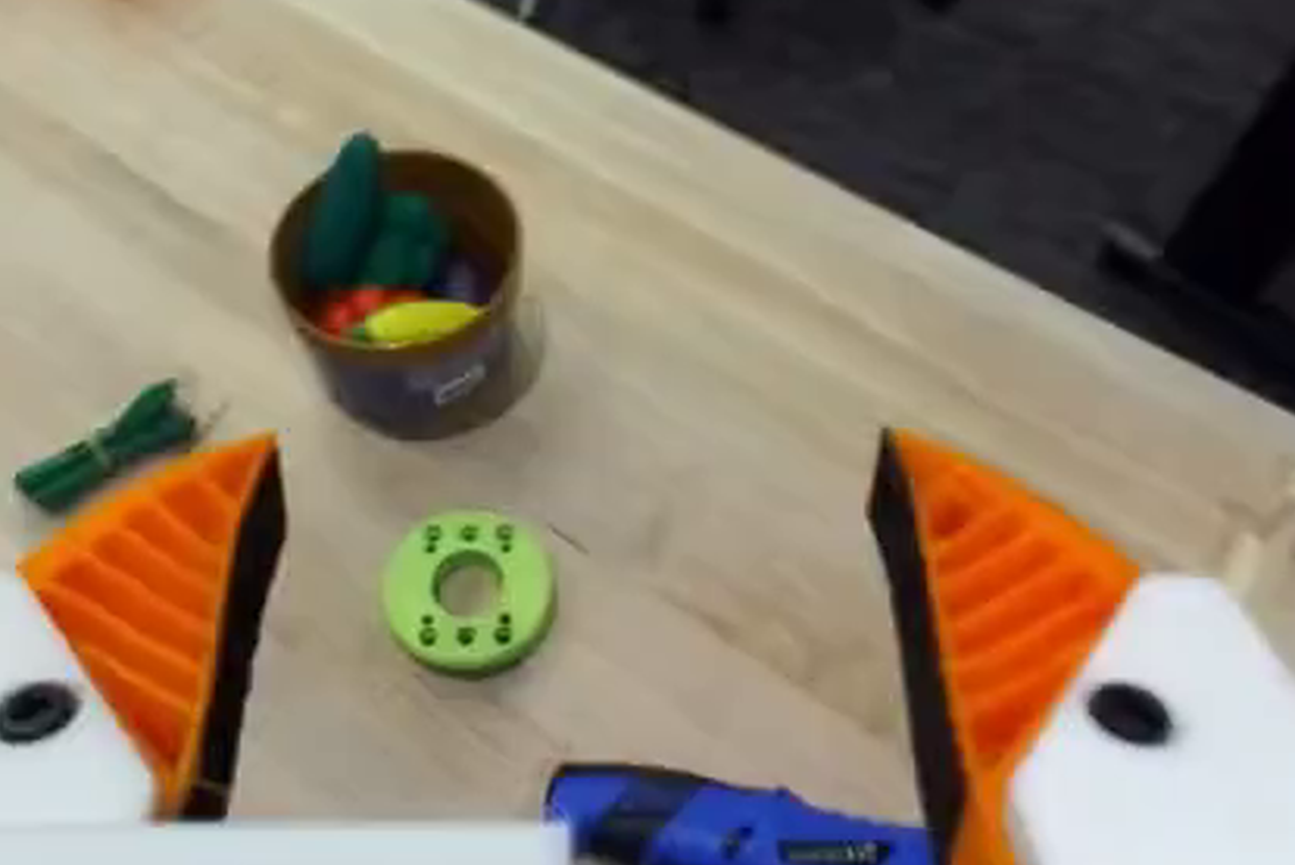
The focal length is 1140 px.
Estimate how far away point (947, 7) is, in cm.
222.8
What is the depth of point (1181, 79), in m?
2.111
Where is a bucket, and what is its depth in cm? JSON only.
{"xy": [400, 295], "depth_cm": 65.0}
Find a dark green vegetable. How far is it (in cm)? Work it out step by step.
Location: (110, 448)
Opposite edges: (24, 495), (185, 406)
Size in pixels = √((185 - 24)² + (495 - 406)²) = 184 px
Actual size ≈ 9.8 cm
Depth = focal length × actual size / size in pixels = 1140 × 9.8 / 184 = 60.7 cm
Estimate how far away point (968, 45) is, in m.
2.173
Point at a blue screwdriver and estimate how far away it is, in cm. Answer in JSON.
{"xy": [744, 829], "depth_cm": 50.9}
